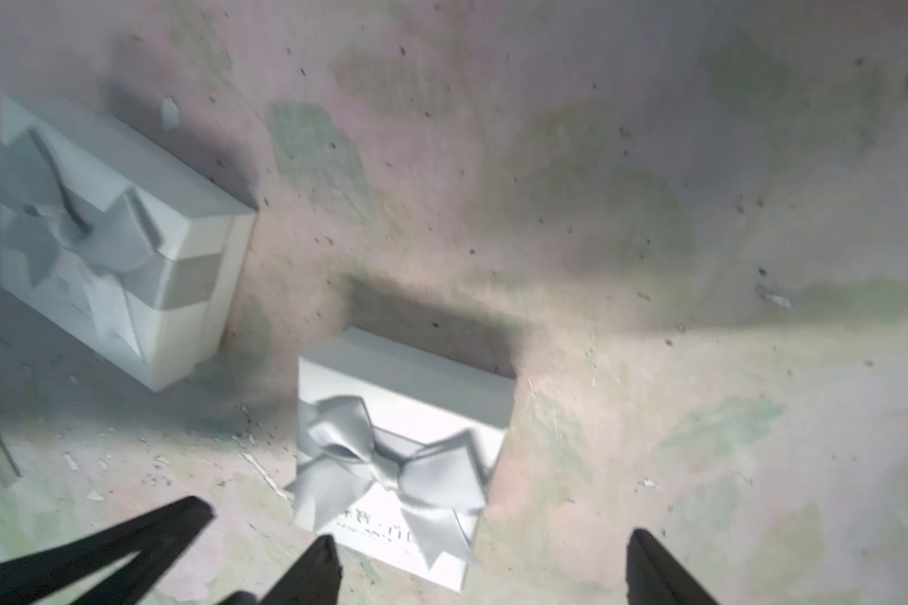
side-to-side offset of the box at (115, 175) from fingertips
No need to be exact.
left: 12 centimeters

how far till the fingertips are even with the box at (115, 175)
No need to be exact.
7 centimeters

